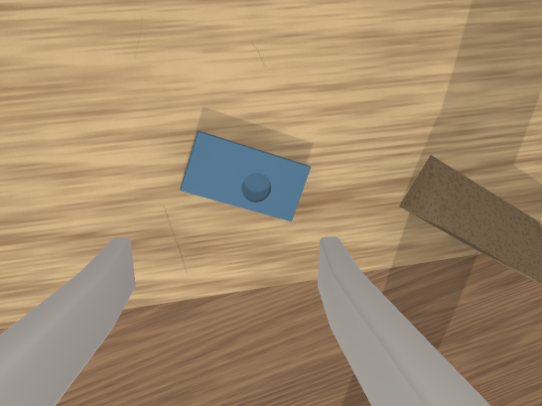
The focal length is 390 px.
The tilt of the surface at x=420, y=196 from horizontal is 90 degrees.
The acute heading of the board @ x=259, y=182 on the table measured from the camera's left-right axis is 19 degrees.
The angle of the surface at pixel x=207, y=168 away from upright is 90 degrees.
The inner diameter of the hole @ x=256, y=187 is 20mm.
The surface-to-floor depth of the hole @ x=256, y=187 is 5mm.
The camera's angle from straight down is 20 degrees.
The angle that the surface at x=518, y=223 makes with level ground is 48 degrees.
